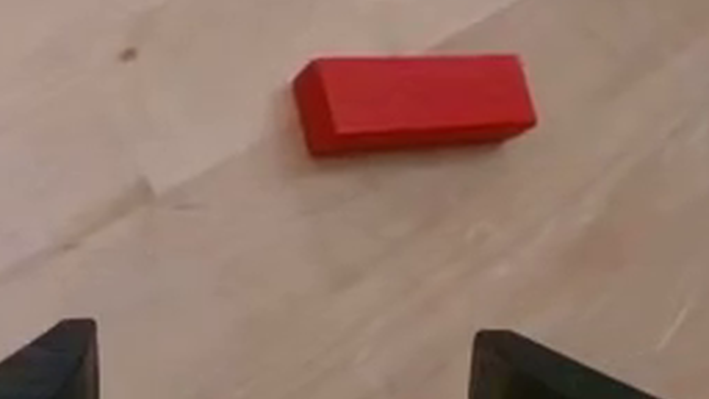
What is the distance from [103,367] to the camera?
8.16 inches

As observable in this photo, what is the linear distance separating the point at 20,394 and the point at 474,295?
207 millimetres

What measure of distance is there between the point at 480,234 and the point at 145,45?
11.7cm

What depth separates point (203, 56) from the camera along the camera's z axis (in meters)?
0.253

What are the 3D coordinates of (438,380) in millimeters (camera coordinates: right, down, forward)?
(22, 51, 258)

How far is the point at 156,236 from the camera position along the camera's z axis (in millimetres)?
226

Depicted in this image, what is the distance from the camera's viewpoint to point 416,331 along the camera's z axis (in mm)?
260

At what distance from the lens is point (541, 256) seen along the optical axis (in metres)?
0.295

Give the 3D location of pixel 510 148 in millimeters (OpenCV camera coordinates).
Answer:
(49, -16, 304)

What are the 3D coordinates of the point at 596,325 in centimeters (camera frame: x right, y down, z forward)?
(7.4, 4.0, 29.7)

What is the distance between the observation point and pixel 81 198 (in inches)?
8.60

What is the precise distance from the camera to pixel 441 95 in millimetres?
275

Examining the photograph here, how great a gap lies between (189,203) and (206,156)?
0.015m

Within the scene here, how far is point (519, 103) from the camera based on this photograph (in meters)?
0.290

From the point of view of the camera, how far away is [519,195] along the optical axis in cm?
29.9

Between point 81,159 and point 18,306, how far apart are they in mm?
42
